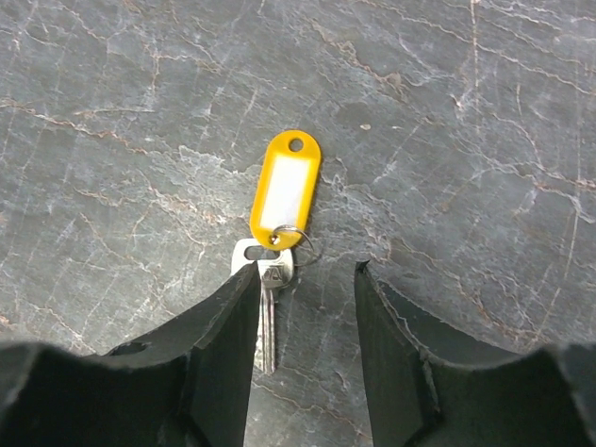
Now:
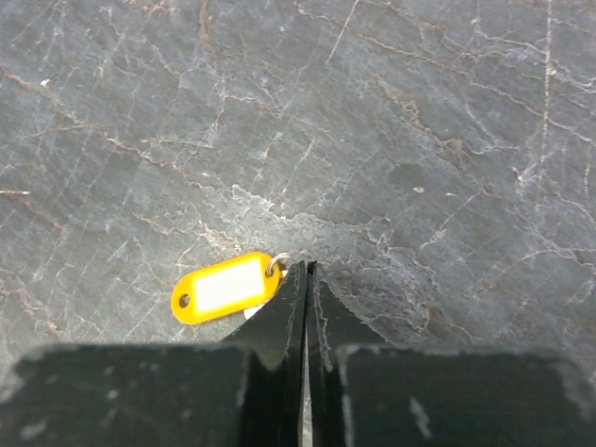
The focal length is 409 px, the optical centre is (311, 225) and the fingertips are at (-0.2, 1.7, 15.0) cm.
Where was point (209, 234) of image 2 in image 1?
[161, 199]
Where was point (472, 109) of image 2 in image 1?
[407, 43]
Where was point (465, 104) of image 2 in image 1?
[399, 39]
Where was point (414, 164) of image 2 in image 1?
[358, 103]
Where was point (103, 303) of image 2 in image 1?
[57, 287]
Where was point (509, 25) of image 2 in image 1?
out of view
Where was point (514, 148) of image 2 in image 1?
[450, 76]
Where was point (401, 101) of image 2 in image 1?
[337, 42]
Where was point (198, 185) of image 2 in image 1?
[143, 151]
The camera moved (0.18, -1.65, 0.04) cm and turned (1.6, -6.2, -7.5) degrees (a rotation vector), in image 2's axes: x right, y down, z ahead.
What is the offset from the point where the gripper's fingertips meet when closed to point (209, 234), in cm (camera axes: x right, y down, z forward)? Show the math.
Match in image 1: (161, 199)
Lens distortion: small
Without the rotation = (161, 199) rotated by (-1.6, 6.2, 7.5) degrees = (213, 195)
Parallax in y = 195 - 234 = -39 px
Pixels from centre = 195 - 225 = -30 px
Depth = (focal length * move down - pixels from centre * move ahead) / parallax = (409 * (-1.65) - (-30) * 0.04) / (-39) = (-674.85 - (-1.2)) / (-39) = -673.65 / (-39) = 17.3 cm
Right of the camera = (x - centre x) * depth / focal length = (209 - 311) * 17.3 / 409 = -4.3 cm
Down from the camera = (y - centre y) * depth / focal length = (234 - 225) * 17.3 / 409 = 0.4 cm
Offset = (right, down, depth) - fingertips = (-4.3, 0.4, 17.3) - (-0.2, 1.7, 15.0) = (-4.1, -1.3, 2.3) cm
Would the fingertips close on that exact spot? no
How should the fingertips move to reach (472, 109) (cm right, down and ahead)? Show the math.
Match in image 1: (407, 43)
Lens distortion: small
Without the rotation = (407, 43) rotated by (-1.6, 6.2, 7.5) degrees = (477, 68)
Parallax in y = 68 - 109 = -41 px
Pixels from centre = 68 - 225 = -157 px
Depth = (focal length * move down - pixels from centre * move ahead) / parallax = (409 * (-1.65) - (-157) * 0.04) / (-41) = (-674.85 - (-6.28)) / (-41) = -668.57 / (-41) = 16.3 cm
Right of the camera = (x - centre x) * depth / focal length = (472 - 311) * 16.3 / 409 = 6.4 cm
Down from the camera = (y - centre y) * depth / focal length = (109 - 225) * 16.3 / 409 = -4.6 cm
Offset = (right, down, depth) - fingertips = (6.4, -4.6, 16.3) - (-0.2, 1.7, 15.0) = (6.6, -6.3, 1.3) cm
Would the fingertips close on that exact spot? no
